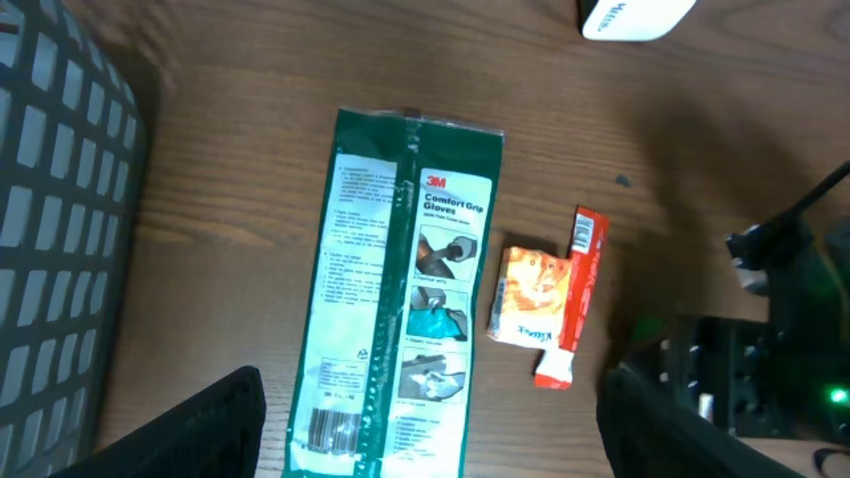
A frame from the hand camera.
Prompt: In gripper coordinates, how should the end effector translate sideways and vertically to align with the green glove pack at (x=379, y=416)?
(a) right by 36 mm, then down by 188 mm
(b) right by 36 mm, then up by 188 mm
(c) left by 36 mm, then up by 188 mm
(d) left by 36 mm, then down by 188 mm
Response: d

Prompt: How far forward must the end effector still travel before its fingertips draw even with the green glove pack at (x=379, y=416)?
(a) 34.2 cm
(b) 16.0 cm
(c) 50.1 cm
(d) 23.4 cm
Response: b

